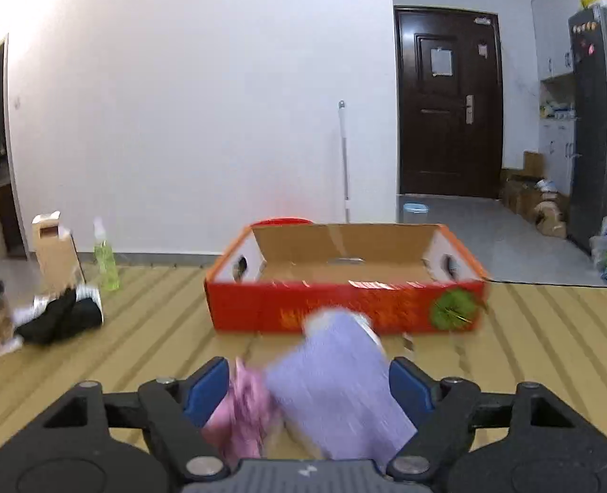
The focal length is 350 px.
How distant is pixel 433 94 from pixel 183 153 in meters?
2.721

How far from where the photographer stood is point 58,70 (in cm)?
174.3

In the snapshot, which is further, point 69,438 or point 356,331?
point 356,331

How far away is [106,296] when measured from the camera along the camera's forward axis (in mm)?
533

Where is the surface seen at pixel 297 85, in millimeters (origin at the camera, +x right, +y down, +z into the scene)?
(-27, -729, 1485)

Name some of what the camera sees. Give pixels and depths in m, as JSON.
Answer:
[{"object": "small carton", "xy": [54, 248], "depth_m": 0.524}, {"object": "dark brown door", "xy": [447, 101], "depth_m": 3.242}]

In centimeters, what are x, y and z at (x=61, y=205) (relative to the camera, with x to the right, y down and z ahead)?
(-172.8, -33.3, 208.9)

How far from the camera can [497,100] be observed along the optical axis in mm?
3079

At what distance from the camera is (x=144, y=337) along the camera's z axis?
41.3 centimetres

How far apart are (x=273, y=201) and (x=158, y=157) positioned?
2.292ft

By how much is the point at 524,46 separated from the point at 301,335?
4020 mm

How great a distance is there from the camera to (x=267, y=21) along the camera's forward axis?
4.616 ft

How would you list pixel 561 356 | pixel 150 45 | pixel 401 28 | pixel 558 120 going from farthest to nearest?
1. pixel 401 28
2. pixel 558 120
3. pixel 150 45
4. pixel 561 356

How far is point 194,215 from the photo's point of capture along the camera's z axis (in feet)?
5.988

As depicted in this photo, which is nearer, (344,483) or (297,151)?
(344,483)

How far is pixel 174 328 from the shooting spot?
1.423 ft

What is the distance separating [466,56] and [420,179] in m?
1.478

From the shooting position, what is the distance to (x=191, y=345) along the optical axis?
1.295 ft
